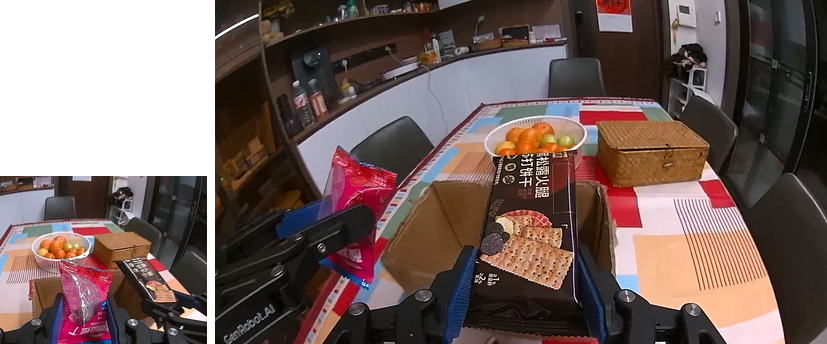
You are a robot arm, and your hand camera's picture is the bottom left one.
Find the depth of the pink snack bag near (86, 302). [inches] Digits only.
4.2
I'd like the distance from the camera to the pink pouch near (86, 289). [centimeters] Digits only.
11.4
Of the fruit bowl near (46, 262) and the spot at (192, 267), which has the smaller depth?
fruit bowl near (46, 262)
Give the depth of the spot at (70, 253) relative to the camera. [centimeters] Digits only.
50.1
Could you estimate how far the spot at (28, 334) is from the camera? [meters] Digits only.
0.059
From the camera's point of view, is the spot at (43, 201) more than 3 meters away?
No
